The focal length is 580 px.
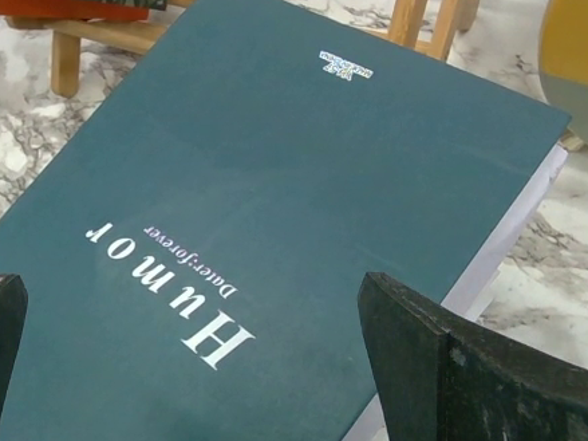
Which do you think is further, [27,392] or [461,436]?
[27,392]

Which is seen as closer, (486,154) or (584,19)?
(486,154)

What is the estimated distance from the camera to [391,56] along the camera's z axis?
0.795ft

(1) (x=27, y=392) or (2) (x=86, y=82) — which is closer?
(1) (x=27, y=392)

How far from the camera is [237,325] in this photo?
20.4cm

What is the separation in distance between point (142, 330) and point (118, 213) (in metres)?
0.05

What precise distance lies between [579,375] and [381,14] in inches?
20.45

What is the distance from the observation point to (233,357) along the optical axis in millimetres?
199

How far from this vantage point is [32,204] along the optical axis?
0.24 metres

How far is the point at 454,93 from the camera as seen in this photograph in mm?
229

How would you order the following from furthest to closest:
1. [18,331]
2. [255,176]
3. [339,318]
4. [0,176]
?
[0,176] → [255,176] → [339,318] → [18,331]

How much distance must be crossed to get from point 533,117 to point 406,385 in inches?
5.34

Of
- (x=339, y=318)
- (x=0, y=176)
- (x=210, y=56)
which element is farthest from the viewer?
(x=0, y=176)

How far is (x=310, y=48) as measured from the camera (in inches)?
9.89

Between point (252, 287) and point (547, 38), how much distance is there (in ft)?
0.87

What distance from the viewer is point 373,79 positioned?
23.8 centimetres

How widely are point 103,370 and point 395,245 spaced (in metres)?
0.11

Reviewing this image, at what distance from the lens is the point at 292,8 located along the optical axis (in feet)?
0.86

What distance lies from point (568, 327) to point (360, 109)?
267 mm

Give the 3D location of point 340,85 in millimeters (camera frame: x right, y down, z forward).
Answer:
(18, -55, 240)

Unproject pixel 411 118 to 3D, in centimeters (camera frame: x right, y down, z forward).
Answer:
(4.4, -3.9, 22.7)

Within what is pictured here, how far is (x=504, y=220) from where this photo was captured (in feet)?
0.68

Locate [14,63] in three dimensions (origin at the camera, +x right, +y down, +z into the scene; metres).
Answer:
(-0.319, -0.179, 0.621)
